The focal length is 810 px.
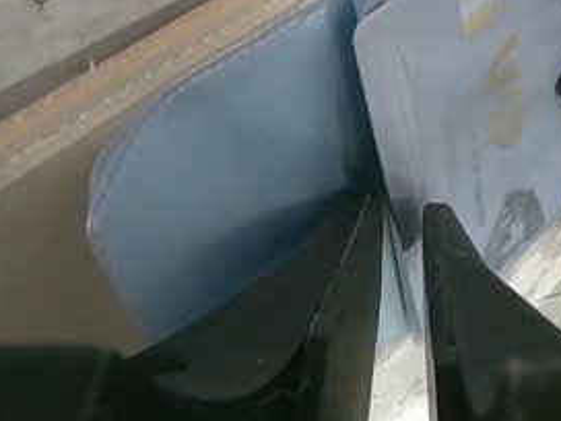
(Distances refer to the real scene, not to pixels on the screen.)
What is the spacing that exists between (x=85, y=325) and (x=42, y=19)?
1.73 inches

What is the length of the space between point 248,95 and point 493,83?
5.3cm

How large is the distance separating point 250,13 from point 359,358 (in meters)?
0.054

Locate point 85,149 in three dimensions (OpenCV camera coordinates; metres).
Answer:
(-0.024, -0.008, 0.105)

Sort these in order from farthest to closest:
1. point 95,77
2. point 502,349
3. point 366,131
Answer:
point 366,131, point 95,77, point 502,349

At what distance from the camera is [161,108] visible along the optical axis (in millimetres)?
109

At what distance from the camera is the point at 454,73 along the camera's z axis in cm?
13.8

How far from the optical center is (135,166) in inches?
4.35

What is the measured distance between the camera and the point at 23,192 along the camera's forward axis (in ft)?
0.337

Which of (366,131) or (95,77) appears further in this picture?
(366,131)

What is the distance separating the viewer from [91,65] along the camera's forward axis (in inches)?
4.08

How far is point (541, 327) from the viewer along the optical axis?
0.284 ft

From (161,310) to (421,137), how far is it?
2.05 inches

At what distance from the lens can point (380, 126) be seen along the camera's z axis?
0.441ft

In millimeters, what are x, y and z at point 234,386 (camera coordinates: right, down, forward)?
(-3, 14, 70)

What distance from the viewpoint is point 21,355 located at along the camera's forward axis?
1.50 inches

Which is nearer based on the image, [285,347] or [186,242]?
[285,347]

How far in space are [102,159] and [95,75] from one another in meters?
0.011

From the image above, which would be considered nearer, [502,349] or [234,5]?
[502,349]

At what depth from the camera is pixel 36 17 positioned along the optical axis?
9.6 cm

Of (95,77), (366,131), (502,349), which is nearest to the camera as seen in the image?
(502,349)

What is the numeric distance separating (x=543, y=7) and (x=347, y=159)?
4.9 centimetres

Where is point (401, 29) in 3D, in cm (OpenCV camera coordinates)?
(1.9, -2.9, 12.6)
